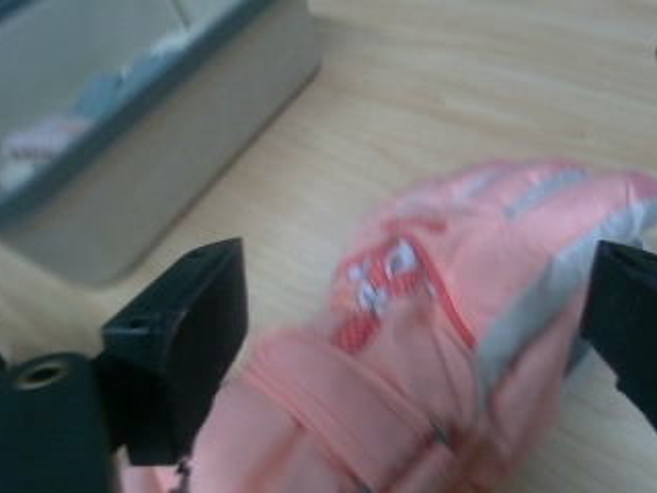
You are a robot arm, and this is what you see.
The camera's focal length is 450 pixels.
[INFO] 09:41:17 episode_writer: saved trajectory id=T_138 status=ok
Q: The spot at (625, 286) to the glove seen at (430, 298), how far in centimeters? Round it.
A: 7 centimeters.
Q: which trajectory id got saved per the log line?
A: The saved trajectory id is T_138.
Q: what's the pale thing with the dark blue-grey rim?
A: It's an open bin or tray with some items inside.
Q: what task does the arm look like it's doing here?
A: It looks like the gripper is reaching down to pick up a pink glove from the table.
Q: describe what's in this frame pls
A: A blurry close-up of a pink padded glove on a light wood surface between dark gripper fingers, with a pale dark-rimmed bin at the upper left.
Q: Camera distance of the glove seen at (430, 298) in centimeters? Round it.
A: 14 centimeters.
